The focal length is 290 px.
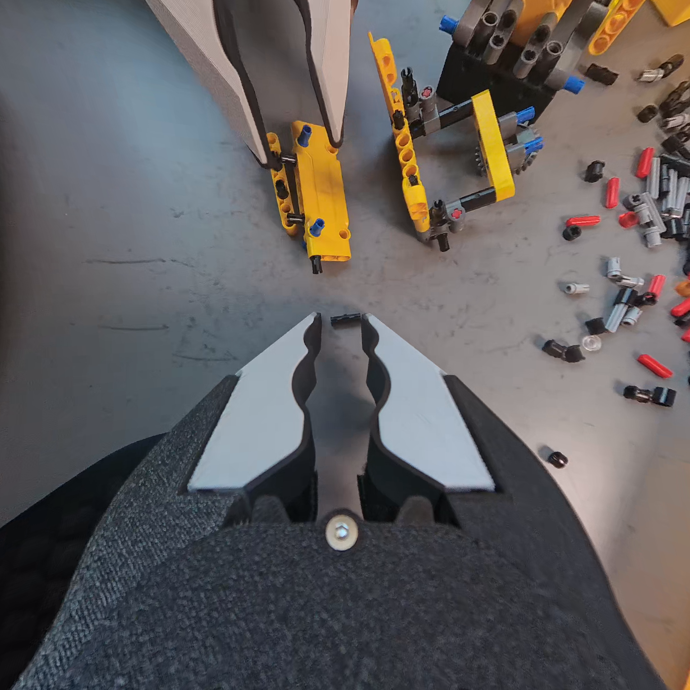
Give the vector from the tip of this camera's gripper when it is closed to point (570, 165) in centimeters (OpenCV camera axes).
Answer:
(12.7, -8.7, 1.0)

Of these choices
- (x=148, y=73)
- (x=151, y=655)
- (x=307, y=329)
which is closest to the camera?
(x=151, y=655)

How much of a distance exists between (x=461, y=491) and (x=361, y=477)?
9.4 centimetres

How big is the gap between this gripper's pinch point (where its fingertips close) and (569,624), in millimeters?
128

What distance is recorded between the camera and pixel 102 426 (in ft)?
0.496

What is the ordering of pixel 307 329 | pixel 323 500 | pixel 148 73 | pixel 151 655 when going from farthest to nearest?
1. pixel 148 73
2. pixel 323 500
3. pixel 307 329
4. pixel 151 655

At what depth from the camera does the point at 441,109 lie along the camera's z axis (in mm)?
166

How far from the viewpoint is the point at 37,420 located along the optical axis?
0.496 feet

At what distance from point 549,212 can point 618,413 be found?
113 millimetres

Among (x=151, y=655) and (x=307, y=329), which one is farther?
(x=307, y=329)

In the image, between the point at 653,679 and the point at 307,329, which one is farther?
the point at 307,329

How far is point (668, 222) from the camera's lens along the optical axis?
156mm

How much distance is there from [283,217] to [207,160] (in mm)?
60

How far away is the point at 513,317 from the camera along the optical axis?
15.6 cm

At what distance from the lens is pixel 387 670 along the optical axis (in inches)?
1.48

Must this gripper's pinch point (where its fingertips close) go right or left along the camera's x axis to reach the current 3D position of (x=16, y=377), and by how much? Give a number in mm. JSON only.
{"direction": "left", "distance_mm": 174}

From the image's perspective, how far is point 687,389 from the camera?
15.1cm

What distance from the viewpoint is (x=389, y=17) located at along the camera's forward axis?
0.564 feet

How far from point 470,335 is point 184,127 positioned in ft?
0.657

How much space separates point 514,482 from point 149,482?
0.080 meters

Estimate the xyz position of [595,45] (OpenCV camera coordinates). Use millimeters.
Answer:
(112, -134, 130)

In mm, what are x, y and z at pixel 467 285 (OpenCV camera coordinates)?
(66, -33, 157)

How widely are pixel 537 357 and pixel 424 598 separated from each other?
14.5cm

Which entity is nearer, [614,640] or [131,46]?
[614,640]

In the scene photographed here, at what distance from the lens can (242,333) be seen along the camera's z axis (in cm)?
15.6

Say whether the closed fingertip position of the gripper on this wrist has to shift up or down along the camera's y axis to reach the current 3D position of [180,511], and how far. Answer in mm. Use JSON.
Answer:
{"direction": "down", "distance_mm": 48}

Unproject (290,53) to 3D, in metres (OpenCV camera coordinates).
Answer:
(-0.032, -0.171, 0.170)
